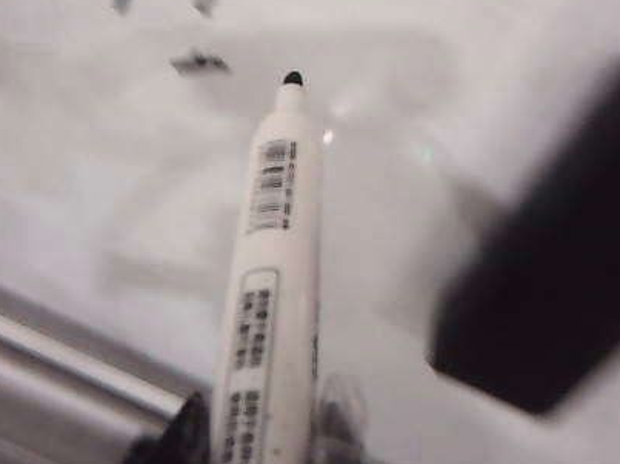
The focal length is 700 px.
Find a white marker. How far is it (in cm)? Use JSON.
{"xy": [268, 364], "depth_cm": 9.8}
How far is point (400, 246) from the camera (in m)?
0.254
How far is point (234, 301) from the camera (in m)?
0.110
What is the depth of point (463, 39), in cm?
20.6
